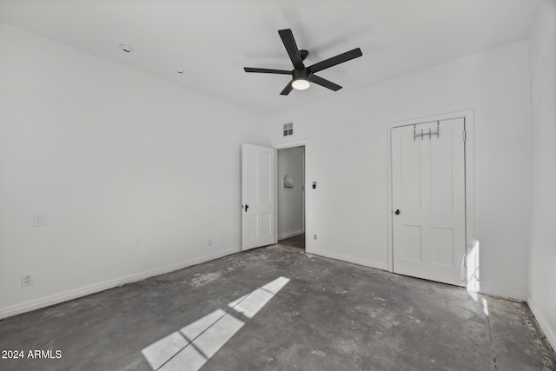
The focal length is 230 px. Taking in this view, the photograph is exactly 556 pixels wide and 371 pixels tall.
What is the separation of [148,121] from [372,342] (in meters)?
3.92

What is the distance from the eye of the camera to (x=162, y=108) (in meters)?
3.63

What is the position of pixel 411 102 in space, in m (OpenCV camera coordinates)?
(1.99, -1.23, 3.42)

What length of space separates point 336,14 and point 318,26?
0.72 feet

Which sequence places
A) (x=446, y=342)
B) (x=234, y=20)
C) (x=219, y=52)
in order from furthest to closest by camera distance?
1. (x=219, y=52)
2. (x=234, y=20)
3. (x=446, y=342)

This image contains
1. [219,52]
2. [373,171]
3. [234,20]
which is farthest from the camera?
[373,171]

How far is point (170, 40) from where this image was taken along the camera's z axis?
2660 millimetres

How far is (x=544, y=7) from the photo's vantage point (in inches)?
83.5

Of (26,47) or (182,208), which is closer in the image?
(26,47)

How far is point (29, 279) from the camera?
251cm

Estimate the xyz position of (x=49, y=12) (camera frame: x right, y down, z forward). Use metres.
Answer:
(-2.25, -1.70, 2.26)

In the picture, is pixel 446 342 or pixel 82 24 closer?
pixel 446 342

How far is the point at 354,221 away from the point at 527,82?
9.03 feet

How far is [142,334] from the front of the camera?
2.10m

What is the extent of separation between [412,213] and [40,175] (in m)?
4.76

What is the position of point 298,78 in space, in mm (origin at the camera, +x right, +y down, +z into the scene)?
(235, -1231, 2643)

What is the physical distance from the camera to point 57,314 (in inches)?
95.4

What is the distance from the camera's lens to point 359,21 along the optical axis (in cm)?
235

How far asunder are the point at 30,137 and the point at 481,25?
501cm

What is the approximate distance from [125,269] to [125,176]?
130cm

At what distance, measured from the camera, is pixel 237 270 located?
3650 millimetres

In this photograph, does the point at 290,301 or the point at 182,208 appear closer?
the point at 290,301

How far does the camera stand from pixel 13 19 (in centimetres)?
234
